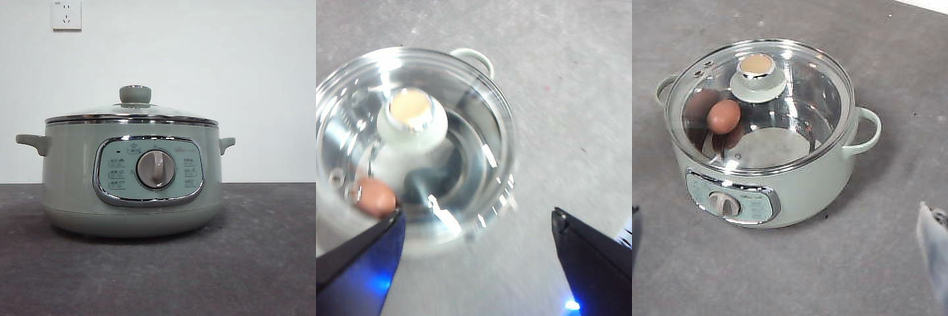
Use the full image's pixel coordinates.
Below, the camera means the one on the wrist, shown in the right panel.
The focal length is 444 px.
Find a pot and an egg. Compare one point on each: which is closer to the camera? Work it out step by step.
Pot: at (762, 178), depth ≈ 48.9 cm
Egg: at (724, 115), depth ≈ 61.7 cm
Depths: 48.9 < 61.7
Answer: pot
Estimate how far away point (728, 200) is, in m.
0.510
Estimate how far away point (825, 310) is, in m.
0.517
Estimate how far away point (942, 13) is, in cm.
87.7
